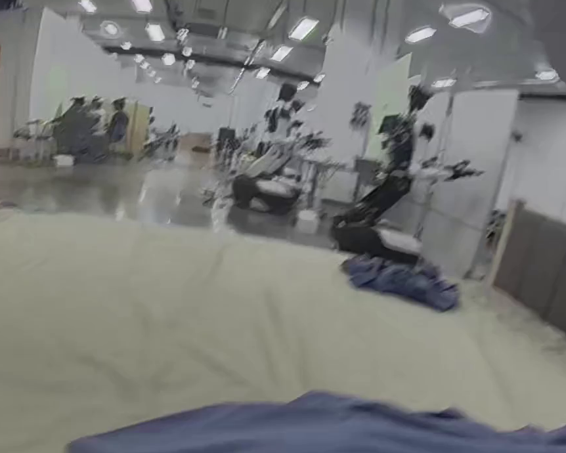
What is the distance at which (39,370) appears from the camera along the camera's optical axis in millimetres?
322

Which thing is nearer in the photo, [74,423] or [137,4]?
[74,423]

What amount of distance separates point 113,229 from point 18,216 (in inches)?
12.01

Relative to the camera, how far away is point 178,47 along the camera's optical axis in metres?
7.327

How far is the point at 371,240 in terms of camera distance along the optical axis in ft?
9.231

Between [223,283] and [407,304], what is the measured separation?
0.459 meters

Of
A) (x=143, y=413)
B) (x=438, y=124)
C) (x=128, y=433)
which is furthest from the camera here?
(x=438, y=124)

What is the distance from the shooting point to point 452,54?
25.613 feet

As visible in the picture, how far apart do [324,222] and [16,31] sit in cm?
648.2

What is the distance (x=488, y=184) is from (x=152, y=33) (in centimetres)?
707.9

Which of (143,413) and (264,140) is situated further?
(264,140)

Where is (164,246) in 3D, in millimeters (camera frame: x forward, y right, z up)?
(872, -285, -44)

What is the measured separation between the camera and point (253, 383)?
41.5cm

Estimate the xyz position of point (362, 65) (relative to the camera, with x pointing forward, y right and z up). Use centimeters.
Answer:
(627.2, 146.2, 285.1)

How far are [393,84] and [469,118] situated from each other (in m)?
1.208

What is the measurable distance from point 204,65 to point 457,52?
5722 mm

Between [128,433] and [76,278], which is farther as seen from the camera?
[76,278]

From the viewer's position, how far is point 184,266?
0.763m

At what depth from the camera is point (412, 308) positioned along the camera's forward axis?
858mm

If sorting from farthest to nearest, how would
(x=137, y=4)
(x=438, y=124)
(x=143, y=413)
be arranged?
(x=137, y=4)
(x=438, y=124)
(x=143, y=413)

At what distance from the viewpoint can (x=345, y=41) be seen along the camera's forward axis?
244.51 inches

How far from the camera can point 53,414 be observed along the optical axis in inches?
10.61

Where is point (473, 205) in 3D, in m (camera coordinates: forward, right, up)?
(3.070, 1.669, 0.245)
